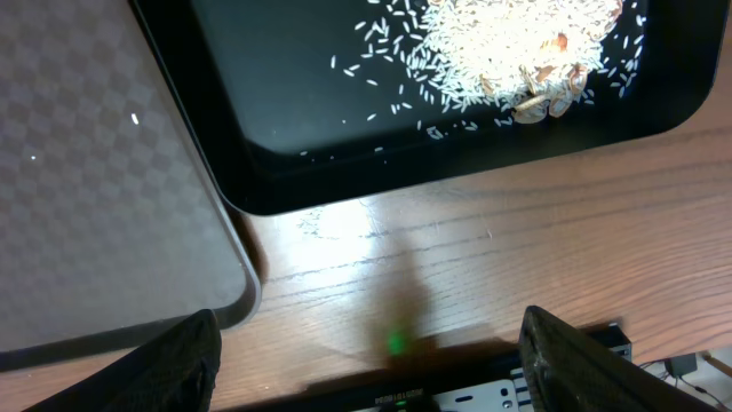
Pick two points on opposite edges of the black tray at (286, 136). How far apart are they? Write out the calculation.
Physical size ≈ 27.7 cm
Edge pixels: (178, 108), (698, 108)
Size in pixels = 698 - 178 = 520 px
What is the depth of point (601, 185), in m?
0.265
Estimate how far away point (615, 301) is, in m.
0.318
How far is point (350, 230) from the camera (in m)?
0.279
